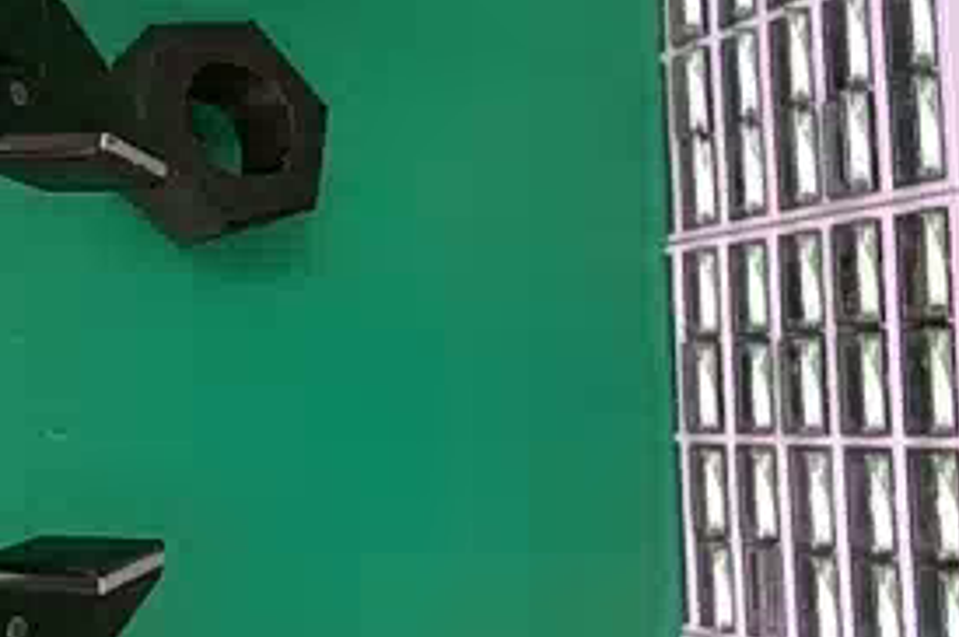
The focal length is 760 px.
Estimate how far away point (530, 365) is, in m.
0.523
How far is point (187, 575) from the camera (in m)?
0.352
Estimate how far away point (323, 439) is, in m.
0.407
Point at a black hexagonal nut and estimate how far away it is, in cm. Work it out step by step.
Position in the image: (194, 64)
Edges: (211, 26), (234, 228)
Span in pixels = √((234 − 211)² + (228 − 26)²) = 203 px
Actual span ≈ 8.5 cm
Distance = focal length × actual span ÷ span in pixels = 760 × 8.5 ÷ 203 = 31.8 cm
